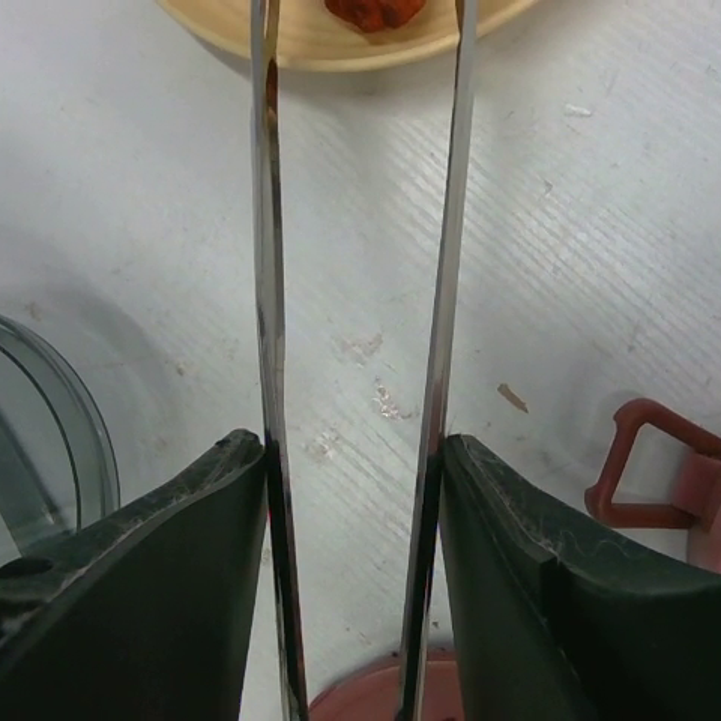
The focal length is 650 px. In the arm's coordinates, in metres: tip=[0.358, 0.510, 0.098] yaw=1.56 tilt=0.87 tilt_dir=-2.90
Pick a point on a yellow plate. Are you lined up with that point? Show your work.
Yellow plate: pixel (326, 45)
Where the gripper would land if it went straight down: (417, 404)
Gap right in the image ≈ -0.028 m
Gap up in the image ≈ 0.119 m
Image right, in the arm's axes = (cos(yaw), sin(yaw)) = (cos(1.56), sin(1.56)) = (0.011, 1.000)
Image up, in the arm's axes = (-sin(yaw), cos(yaw)) = (-1.000, 0.011)
Move = gap right × image right + gap up × image up = -0.028 × (0.011, 1.000) + 0.119 × (-1.000, 0.011) = (-0.119, -0.027) m
Target = tip + move = (0.358, 0.510) + (-0.119, -0.027) = (0.239, 0.483) m
Distance to move = √((-0.119)² + (-0.027)²) = 0.122 m
Lined up (within 0.02 m)? 0.122 ≥ 0.02, so no
